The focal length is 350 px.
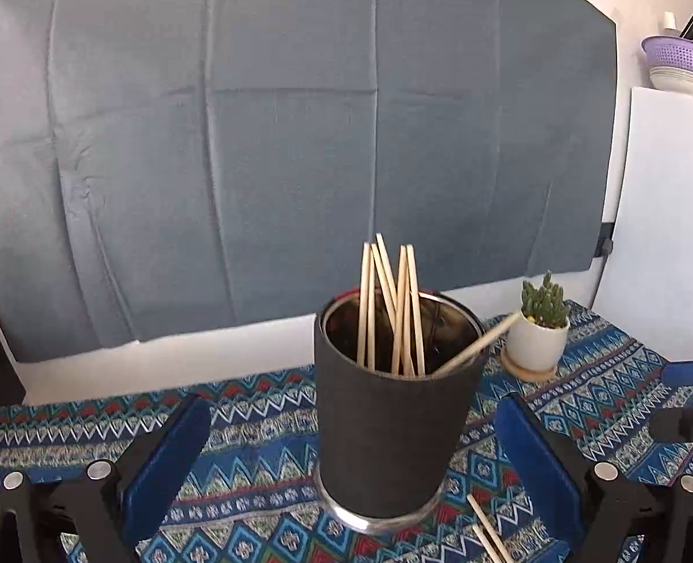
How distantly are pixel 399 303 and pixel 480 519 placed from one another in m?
0.196

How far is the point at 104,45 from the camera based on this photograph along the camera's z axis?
0.860ft

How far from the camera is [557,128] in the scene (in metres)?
0.515

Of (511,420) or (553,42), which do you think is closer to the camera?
(511,420)

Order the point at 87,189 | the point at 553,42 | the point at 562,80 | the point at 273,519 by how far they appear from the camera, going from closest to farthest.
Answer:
the point at 273,519 → the point at 87,189 → the point at 553,42 → the point at 562,80

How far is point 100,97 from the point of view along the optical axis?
0.288 metres

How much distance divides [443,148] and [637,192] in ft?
1.839

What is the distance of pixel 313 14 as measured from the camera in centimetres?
33.2

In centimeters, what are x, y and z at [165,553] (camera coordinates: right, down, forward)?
(-14.2, 20.9, 18.7)

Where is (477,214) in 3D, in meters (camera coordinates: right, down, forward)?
(0.208, -0.108, 0.529)

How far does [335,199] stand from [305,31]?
21.9cm

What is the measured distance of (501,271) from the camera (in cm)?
60.7

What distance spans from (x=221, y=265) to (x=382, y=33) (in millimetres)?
362

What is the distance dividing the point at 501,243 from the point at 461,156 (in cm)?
18.5

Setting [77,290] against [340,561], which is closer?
[340,561]

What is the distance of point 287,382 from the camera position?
37.8 cm

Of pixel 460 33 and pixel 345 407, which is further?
pixel 460 33

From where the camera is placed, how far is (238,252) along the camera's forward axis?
16.91 inches

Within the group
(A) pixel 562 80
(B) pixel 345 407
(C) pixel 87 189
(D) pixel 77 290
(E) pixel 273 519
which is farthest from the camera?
(A) pixel 562 80

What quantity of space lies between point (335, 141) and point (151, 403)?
0.373 metres

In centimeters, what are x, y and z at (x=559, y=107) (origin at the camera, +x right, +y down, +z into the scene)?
(38.1, -31.8, 49.9)

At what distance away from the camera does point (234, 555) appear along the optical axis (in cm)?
19.8

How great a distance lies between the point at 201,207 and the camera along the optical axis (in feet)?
1.274
